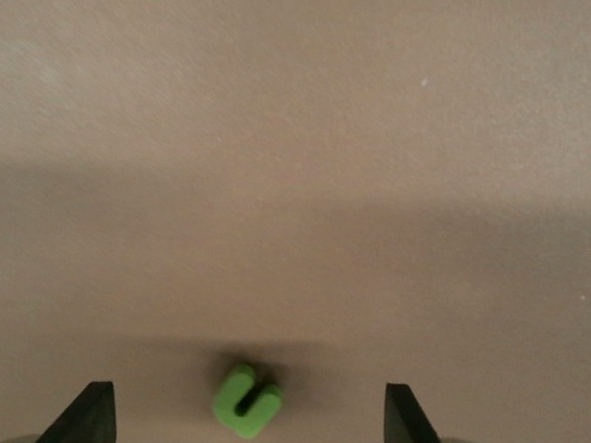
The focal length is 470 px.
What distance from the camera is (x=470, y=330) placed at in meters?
0.19

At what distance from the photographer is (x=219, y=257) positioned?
184mm

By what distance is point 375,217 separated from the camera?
0.600 feet

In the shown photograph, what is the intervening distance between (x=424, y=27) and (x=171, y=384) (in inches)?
6.79

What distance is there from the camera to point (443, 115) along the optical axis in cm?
17.8

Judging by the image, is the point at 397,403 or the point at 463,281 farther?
the point at 463,281

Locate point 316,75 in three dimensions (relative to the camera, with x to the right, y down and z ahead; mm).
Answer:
(8, -54, 175)

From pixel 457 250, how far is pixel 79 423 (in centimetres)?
14.4

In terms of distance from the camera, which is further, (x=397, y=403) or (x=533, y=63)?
(x=533, y=63)

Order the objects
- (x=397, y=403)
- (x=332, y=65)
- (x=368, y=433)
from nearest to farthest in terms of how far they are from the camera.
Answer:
1. (x=397, y=403)
2. (x=332, y=65)
3. (x=368, y=433)

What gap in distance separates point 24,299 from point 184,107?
103 millimetres

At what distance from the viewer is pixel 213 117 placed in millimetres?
177

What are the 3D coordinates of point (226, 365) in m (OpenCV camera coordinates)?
(-0.029, 0.060, 0.190)

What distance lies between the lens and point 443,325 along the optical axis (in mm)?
189

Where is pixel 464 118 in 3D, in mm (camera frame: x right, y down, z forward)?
(63, -39, 178)

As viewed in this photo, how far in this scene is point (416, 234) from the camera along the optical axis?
0.18 meters

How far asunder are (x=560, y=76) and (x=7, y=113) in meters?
0.21

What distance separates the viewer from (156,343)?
0.19m

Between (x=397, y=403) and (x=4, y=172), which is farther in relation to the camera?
(x=4, y=172)

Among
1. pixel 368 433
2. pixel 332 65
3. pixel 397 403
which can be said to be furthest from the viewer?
pixel 368 433

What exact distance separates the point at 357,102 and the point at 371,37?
0.93 inches

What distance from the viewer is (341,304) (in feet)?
0.61

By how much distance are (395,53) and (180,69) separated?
0.08 m
